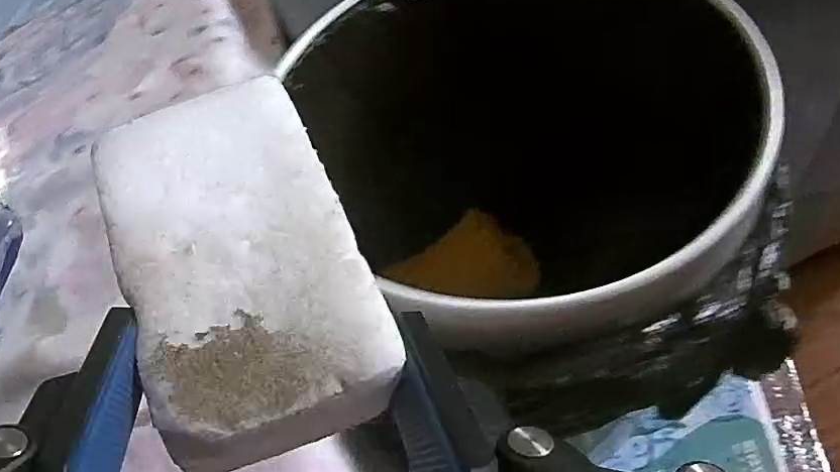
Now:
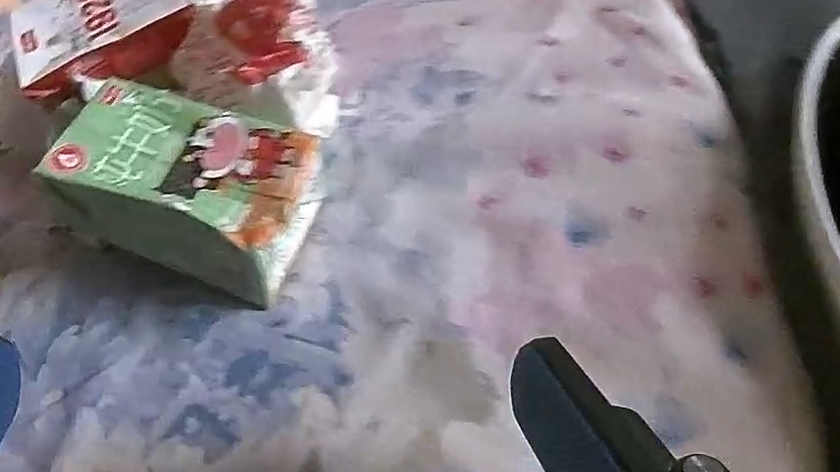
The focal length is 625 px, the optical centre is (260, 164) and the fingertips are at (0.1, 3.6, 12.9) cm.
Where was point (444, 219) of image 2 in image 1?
[53, 229]
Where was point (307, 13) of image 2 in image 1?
out of view
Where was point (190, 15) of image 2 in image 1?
out of view
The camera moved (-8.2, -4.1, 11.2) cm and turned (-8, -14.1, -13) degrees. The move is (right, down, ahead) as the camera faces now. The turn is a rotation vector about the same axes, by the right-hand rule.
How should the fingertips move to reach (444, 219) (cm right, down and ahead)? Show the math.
Match in image 1: (53, 229)
Lens distortion: too large to triangulate
Depth ≈ 18.5 cm
Right of the camera ≈ 5.6 cm
Down from the camera ≈ 1.7 cm
From the fingertips = (right, down, depth) - fingertips = (5.6, 1.7, 18.5) - (0.1, 3.6, 12.9) = (5.5, -1.9, 5.6) cm
Between the fingers? no
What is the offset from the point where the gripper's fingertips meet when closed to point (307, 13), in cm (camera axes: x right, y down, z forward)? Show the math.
Match in image 1: out of view, so can't triangulate
Depth ≈ 21.5 cm
Right of the camera = (x - centre x) * depth / focal length = (307 - 260) * 21.5 / 625 = 1.6 cm
Down from the camera = (y - centre y) * depth / focal length = (13 - 164) * 21.5 / 625 = -5.2 cm
From the fingertips = (right, down, depth) - fingertips = (1.6, -5.2, 21.5) - (0.1, 3.6, 12.9) = (1.5, -8.8, 8.6) cm
Between the fingers? no
